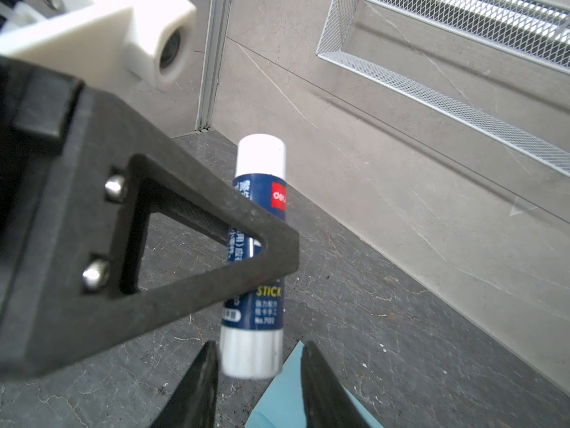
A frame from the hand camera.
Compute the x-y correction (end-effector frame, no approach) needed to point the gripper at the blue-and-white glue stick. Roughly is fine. left: 2 millimeters, up: 12 millimeters
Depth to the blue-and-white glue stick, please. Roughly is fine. about 85 millimeters
